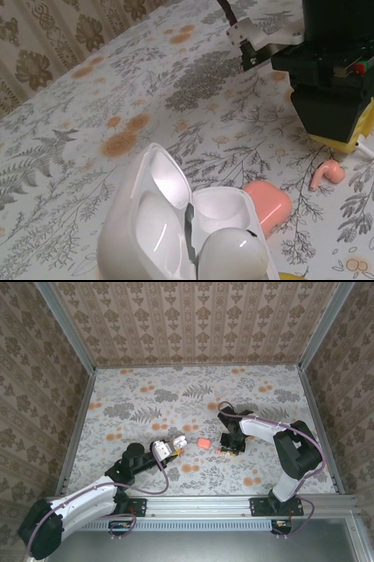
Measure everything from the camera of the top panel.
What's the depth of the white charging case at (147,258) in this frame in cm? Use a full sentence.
From the lens, the white charging case at (147,258) is about 6.0 cm away.
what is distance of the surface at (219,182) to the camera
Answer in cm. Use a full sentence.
By my estimate, the surface at (219,182) is 31.3 cm from the camera.
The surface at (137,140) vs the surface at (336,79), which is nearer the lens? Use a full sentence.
Of the surface at (137,140) and the surface at (336,79), the shallower in depth is the surface at (336,79).
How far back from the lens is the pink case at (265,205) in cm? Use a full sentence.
The pink case at (265,205) lies at roughly 25.0 cm from the camera.
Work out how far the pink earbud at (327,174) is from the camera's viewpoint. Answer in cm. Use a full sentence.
Seen from the camera, the pink earbud at (327,174) lies at a depth of 27.0 cm.
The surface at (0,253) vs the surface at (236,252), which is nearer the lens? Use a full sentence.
Of the surface at (0,253) and the surface at (236,252), the shallower in depth is the surface at (236,252).
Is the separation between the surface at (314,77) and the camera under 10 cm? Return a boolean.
false
